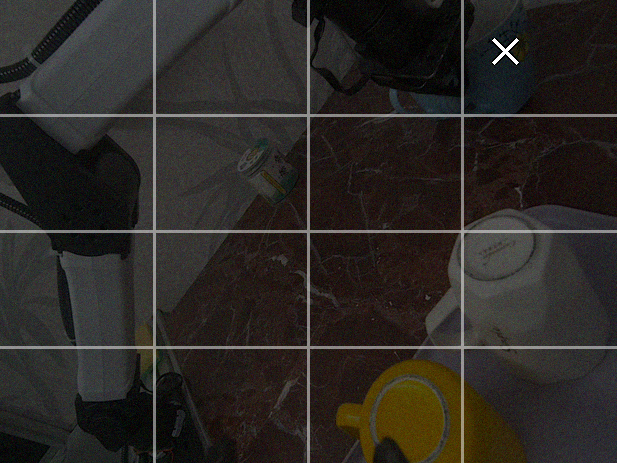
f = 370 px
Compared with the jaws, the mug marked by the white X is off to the right.
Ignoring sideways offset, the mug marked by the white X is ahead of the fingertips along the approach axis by 341 mm.
